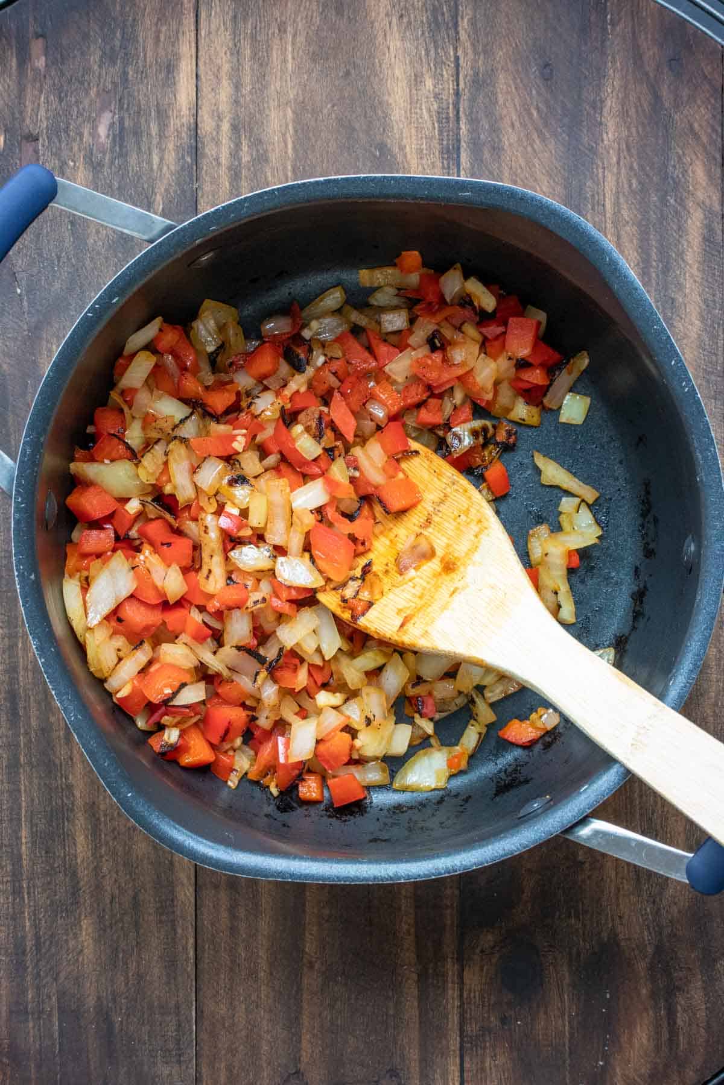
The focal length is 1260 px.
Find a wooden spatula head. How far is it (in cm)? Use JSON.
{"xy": [449, 576], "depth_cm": 44.2}
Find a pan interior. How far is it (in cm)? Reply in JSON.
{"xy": [597, 449], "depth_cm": 48.3}
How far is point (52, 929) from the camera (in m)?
0.477
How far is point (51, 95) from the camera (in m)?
0.477
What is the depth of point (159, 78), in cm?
47.7
